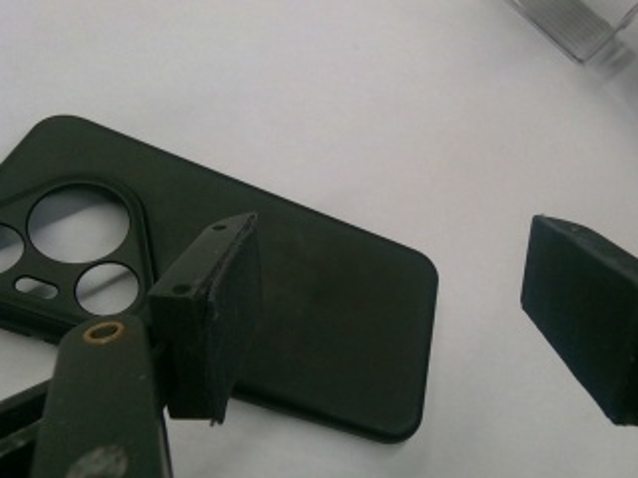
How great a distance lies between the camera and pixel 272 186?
0.624ft

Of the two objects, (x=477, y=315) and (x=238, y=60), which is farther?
(x=238, y=60)

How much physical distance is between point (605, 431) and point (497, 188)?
0.13 metres

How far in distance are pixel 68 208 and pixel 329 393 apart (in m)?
0.11

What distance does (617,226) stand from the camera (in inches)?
9.72

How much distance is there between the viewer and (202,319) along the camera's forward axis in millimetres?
71

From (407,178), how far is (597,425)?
5.56 inches

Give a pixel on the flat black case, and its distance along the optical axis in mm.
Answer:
(325, 329), 156 mm

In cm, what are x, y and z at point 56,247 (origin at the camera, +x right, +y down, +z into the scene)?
(-8.9, 0.3, 15.3)

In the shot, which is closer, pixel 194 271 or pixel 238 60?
pixel 194 271

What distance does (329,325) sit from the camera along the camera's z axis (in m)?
0.16

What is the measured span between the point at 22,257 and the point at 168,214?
0.04 metres

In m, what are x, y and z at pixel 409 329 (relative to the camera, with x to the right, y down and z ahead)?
(0.035, 0.035, 0.165)

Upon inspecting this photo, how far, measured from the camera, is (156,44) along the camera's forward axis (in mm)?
208

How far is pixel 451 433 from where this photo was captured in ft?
0.53

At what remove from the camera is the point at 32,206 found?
0.14 meters

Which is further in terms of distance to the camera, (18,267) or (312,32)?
(312,32)

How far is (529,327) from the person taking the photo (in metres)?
0.20
